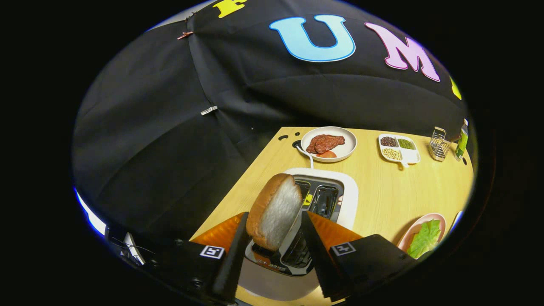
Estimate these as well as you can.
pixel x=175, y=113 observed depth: 0.544 m
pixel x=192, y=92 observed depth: 0.596 m
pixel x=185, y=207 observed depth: 0.620 m
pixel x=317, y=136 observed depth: 0.530 m
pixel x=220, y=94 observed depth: 0.690 m
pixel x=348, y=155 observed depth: 0.397 m
